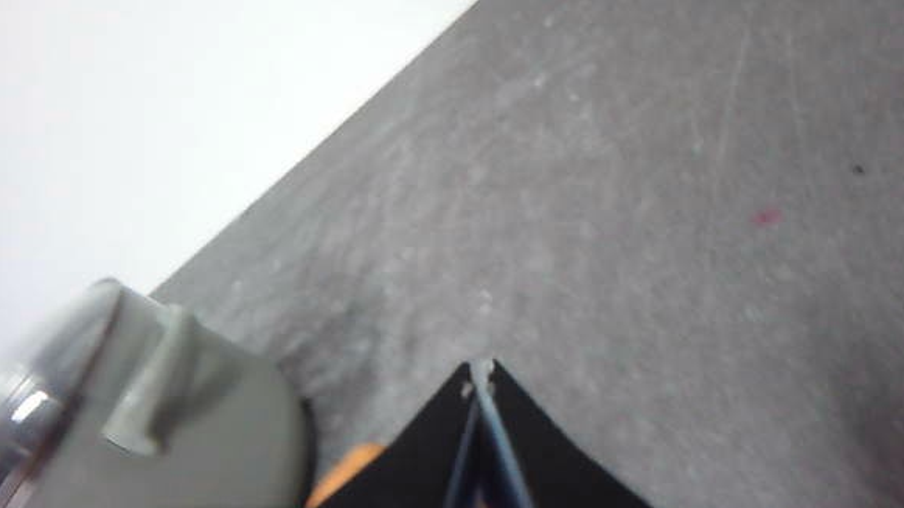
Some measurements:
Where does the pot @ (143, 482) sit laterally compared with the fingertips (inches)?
Probably 5.8 in left.
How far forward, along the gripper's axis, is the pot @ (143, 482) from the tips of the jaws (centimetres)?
13.6 cm along the approach axis.
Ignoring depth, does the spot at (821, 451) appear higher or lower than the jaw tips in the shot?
The spot at (821, 451) is lower in the shot.
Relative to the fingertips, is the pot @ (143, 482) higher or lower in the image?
The pot @ (143, 482) is lower in the image.
